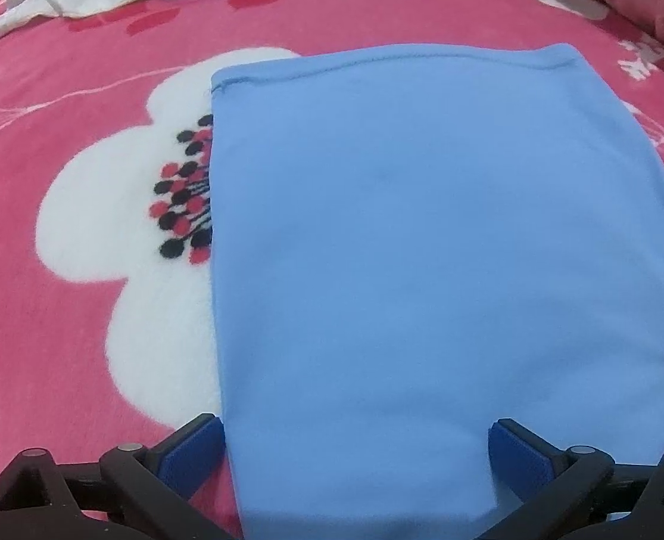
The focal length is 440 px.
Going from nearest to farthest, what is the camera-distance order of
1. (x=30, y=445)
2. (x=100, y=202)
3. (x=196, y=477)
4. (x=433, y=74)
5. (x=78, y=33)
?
1. (x=196, y=477)
2. (x=30, y=445)
3. (x=100, y=202)
4. (x=433, y=74)
5. (x=78, y=33)

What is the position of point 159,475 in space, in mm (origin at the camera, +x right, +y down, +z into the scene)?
(-41, 47, 92)

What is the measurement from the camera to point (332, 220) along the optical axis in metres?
0.180

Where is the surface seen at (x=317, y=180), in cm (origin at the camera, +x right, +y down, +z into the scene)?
(-0.6, -3.9, 19.1)

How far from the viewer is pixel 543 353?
151 mm

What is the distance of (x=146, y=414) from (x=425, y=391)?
0.099 metres

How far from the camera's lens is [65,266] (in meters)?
0.175

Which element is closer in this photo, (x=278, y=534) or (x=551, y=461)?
(x=551, y=461)

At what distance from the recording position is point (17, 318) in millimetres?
160

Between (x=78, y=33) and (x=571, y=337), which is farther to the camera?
(x=78, y=33)

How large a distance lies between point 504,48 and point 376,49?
11.2 centimetres

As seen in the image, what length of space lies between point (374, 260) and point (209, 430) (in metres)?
0.087

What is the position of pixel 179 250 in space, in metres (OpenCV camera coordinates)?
(-0.064, -0.009, 0.182)

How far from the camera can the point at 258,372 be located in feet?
0.490

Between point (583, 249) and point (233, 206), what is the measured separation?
15.1cm

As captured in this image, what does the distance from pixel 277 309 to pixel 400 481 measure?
0.241 feet

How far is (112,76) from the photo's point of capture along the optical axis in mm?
260

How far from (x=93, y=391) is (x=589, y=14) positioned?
1.747 feet

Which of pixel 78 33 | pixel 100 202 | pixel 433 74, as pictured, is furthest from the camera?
pixel 78 33

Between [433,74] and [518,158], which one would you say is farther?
[433,74]

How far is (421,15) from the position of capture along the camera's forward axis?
1.012ft

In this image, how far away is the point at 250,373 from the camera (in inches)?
5.87

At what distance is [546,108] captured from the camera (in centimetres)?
21.8
